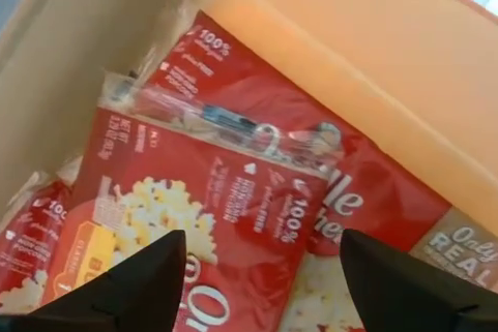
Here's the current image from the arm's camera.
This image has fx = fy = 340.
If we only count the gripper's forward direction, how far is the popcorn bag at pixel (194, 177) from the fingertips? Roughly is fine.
3cm
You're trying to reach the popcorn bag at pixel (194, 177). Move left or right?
left
